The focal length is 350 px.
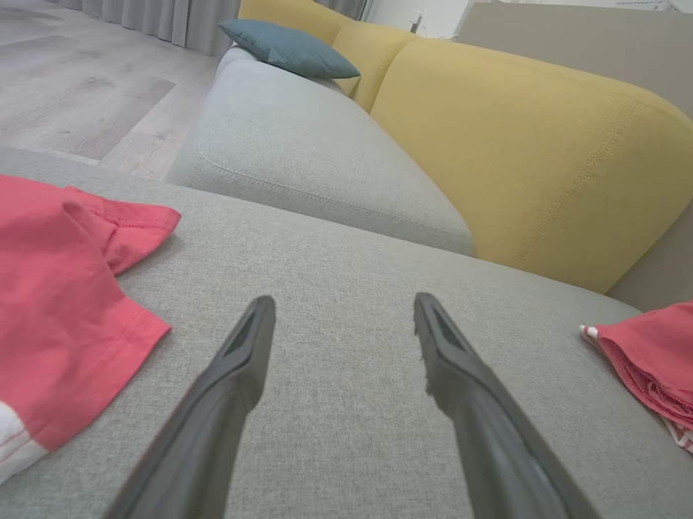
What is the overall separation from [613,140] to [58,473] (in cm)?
74.9

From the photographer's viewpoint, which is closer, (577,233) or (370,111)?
(577,233)

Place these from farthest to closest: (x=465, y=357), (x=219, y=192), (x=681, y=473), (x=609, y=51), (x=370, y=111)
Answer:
(x=370, y=111)
(x=609, y=51)
(x=219, y=192)
(x=681, y=473)
(x=465, y=357)

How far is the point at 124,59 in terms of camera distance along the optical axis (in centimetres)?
204.5

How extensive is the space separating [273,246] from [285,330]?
0.337 feet

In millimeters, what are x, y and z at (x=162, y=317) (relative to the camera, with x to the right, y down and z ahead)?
(-105, 33, 197)

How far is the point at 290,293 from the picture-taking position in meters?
0.255

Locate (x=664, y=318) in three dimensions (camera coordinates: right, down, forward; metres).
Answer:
(0.308, 0.057, 0.332)

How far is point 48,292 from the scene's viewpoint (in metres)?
0.149

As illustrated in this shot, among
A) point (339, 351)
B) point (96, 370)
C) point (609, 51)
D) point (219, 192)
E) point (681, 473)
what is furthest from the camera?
point (609, 51)

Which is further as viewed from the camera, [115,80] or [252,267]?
[115,80]

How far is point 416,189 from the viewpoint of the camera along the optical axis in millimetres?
708

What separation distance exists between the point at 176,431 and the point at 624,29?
1271 millimetres

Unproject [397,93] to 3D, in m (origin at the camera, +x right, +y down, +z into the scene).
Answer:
(0.187, -0.614, 1.327)

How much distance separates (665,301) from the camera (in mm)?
680

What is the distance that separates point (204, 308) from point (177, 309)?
0.015 metres

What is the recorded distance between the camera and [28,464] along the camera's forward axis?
121 mm

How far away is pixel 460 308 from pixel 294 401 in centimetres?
19.5

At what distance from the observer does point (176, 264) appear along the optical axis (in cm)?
23.9

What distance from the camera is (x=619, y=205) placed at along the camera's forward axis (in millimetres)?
612

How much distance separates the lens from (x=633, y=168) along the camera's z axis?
22.75 inches

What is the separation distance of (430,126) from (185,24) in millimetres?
2999

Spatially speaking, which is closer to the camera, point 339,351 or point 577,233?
point 339,351
